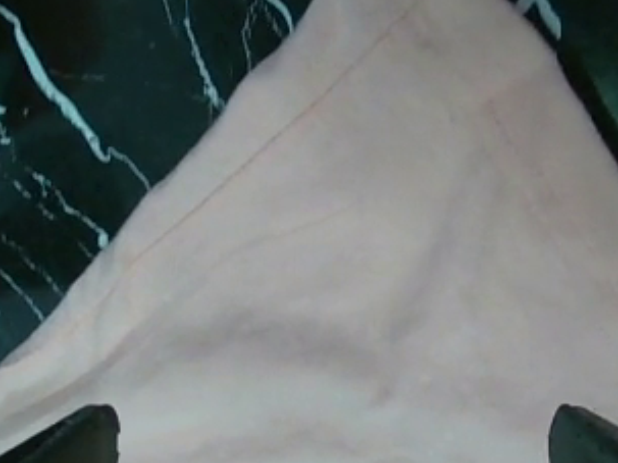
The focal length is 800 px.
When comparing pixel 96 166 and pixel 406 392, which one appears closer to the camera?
pixel 406 392

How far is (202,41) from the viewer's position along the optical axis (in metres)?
0.221

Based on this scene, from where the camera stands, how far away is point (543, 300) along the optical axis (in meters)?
0.196

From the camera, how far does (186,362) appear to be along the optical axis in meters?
0.294

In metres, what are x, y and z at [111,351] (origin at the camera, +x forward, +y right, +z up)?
(0.319, -0.079, -0.048)

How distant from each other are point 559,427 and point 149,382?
20.5 centimetres

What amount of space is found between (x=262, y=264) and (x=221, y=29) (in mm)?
70

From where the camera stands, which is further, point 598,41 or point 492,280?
point 492,280

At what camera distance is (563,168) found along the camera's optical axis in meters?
0.178

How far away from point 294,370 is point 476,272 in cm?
8.3

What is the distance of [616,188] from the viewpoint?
173 mm

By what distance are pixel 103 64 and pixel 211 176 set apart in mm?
48

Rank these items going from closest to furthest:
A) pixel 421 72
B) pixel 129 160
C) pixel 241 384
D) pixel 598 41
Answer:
1. pixel 598 41
2. pixel 421 72
3. pixel 129 160
4. pixel 241 384

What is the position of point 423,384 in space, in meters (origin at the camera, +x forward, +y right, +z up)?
(0.232, 0.034, -0.045)

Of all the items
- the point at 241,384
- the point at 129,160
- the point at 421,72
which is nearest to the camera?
the point at 421,72

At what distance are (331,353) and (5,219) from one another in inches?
5.96

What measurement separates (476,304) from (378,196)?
38mm

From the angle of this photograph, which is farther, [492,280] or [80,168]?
[80,168]

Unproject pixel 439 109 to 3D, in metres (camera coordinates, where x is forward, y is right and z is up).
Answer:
(0.186, 0.030, 0.028)

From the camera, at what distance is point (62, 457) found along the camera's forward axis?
0.388 feet

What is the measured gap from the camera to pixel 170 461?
1.111 ft

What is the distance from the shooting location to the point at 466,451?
9.26 inches

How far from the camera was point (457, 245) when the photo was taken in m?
0.203
